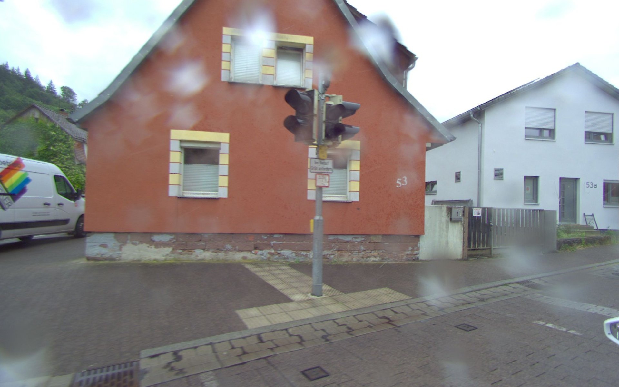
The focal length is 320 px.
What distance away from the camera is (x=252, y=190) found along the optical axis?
7.15 m

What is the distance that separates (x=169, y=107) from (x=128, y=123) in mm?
887

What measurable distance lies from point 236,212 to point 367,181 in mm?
3141

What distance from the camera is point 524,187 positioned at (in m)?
15.0

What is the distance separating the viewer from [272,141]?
23.9 feet

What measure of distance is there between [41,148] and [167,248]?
31.2 metres

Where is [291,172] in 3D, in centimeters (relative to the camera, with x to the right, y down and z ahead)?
(-46, -53, 729)

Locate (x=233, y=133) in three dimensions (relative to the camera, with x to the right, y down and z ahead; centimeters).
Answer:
(-175, -133, 706)

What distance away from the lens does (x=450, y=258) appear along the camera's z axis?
8.03 metres

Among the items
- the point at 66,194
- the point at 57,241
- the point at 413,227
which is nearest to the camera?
the point at 413,227

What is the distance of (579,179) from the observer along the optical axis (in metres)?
15.1

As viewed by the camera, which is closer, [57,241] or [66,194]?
[57,241]

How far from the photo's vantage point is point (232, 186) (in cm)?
714

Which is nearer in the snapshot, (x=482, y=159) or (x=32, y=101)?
(x=482, y=159)

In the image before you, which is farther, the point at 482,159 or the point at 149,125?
the point at 482,159

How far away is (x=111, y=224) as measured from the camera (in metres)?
6.68

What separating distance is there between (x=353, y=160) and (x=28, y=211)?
903 cm

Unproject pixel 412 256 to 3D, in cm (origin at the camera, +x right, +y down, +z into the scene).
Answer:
(249, 146, 789)

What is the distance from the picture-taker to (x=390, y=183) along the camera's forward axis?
773cm

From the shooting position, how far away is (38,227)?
30.1ft

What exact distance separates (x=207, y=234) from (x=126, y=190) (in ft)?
6.23

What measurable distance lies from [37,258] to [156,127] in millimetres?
3674

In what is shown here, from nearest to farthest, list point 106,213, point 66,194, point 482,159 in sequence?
point 106,213 < point 66,194 < point 482,159
